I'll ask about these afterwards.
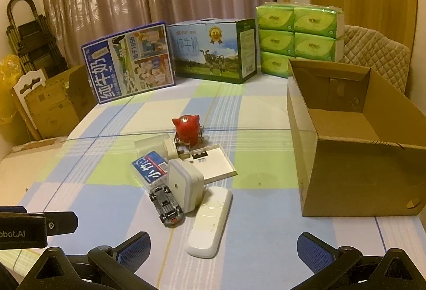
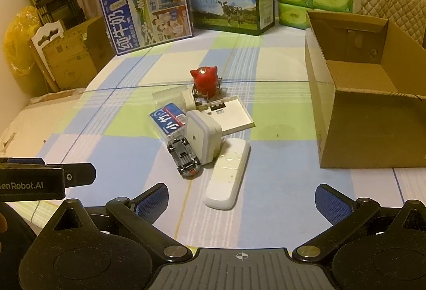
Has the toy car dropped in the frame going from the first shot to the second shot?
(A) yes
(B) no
B
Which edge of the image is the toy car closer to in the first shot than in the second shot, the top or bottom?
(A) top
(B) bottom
B
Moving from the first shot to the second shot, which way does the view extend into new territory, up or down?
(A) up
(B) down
B
